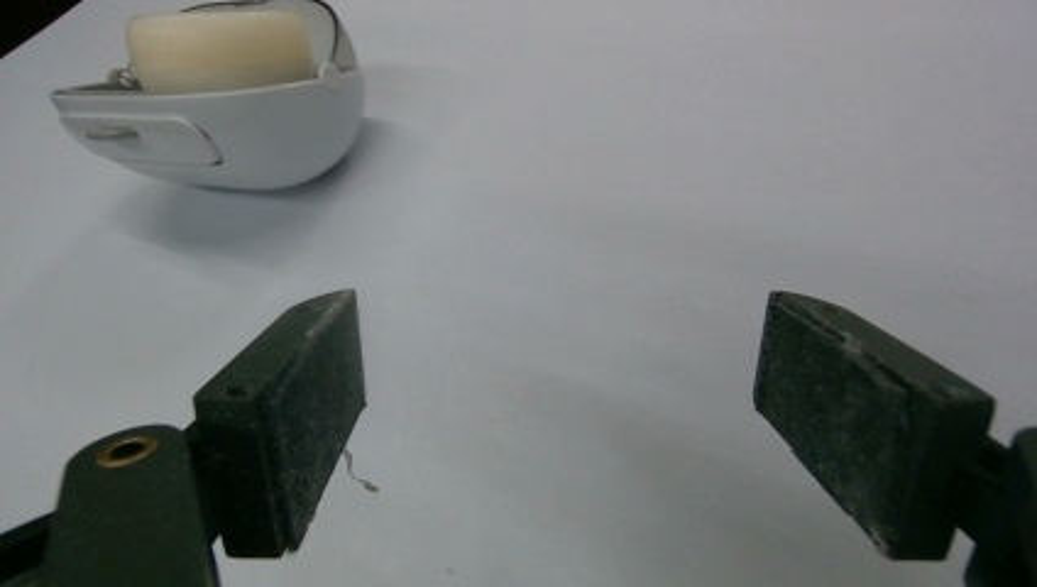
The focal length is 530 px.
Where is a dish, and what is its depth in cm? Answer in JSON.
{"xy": [233, 121], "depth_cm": 18.5}
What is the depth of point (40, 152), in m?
0.342
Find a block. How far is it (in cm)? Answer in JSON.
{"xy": [221, 50], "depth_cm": 19.6}
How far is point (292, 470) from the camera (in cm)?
6.9
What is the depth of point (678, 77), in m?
0.223
